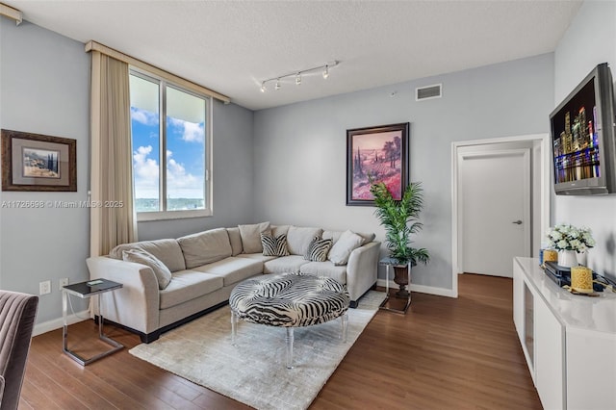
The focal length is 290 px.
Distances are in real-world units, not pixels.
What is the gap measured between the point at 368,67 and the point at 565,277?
2948 millimetres

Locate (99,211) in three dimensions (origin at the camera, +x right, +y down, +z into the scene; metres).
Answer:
(-2.20, 0.07, 3.05)

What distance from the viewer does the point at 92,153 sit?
121 inches

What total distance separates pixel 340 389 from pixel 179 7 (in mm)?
3253

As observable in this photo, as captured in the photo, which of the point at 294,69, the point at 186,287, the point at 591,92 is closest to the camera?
the point at 591,92

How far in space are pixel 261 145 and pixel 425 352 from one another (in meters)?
4.17

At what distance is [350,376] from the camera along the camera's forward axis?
211cm

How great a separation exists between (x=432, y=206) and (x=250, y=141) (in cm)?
334

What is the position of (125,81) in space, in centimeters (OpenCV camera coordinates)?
(-209, -141, 329)

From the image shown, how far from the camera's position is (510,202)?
4.71 metres

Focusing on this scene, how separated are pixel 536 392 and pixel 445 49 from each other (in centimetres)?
321

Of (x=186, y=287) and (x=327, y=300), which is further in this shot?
(x=186, y=287)

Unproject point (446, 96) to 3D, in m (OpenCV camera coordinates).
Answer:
(1.83, -1.44, 3.82)

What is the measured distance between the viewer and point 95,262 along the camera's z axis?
9.50 feet

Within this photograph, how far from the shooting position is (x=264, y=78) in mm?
3918

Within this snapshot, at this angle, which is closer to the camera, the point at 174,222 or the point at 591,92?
the point at 591,92

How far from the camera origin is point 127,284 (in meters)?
2.63

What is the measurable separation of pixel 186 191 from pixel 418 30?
139 inches

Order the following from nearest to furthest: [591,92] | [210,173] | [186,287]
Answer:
[591,92] → [186,287] → [210,173]

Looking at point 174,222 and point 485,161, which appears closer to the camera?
point 174,222

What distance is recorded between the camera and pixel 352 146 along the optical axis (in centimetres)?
445

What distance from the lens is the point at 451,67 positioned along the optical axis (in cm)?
364

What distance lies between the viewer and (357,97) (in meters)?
4.42
